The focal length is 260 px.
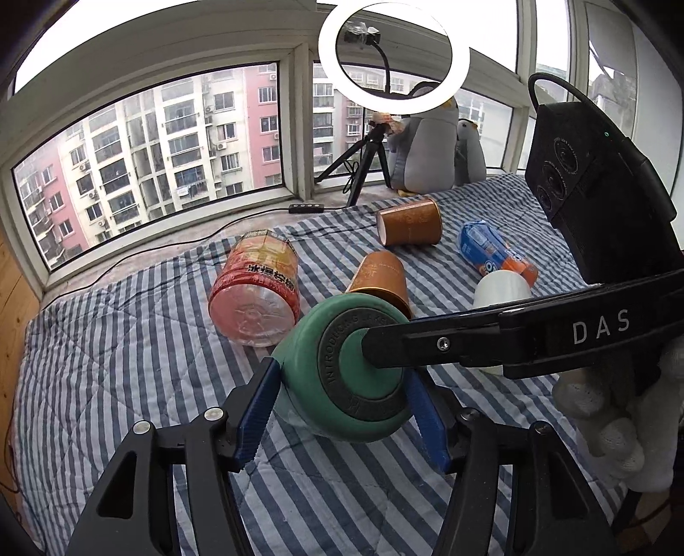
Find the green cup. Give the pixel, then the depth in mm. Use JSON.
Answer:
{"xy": [346, 372], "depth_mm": 108}

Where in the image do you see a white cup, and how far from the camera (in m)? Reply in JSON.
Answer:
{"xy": [502, 291], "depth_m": 0.224}

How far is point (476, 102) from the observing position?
0.619m

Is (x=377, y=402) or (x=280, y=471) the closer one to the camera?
(x=377, y=402)

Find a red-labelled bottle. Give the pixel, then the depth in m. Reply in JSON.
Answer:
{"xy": [257, 287], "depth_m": 0.202}

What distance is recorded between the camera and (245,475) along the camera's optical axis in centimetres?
15.7

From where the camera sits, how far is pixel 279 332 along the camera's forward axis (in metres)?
0.236

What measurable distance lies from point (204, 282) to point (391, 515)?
33.1cm

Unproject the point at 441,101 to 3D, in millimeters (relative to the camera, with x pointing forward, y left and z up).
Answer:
(350, -173, 334)

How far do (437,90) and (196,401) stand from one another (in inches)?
21.78

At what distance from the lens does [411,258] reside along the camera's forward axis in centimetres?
36.8

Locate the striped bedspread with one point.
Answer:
(107, 364)

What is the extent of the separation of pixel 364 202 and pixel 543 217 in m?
0.462

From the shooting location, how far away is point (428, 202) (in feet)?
1.167

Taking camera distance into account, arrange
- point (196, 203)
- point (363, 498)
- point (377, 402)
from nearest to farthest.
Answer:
point (377, 402)
point (363, 498)
point (196, 203)

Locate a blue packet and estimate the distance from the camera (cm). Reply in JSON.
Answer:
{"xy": [492, 250], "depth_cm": 30.1}

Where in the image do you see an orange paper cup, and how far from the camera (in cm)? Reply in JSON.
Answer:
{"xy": [381, 278], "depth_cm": 22.9}

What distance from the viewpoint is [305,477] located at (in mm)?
161

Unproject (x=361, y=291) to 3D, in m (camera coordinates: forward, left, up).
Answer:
(0.217, -0.015, 0.001)

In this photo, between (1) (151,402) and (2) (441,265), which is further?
(2) (441,265)

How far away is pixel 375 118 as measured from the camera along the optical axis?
0.414 meters

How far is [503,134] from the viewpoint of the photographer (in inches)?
30.35

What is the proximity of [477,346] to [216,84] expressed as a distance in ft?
1.837
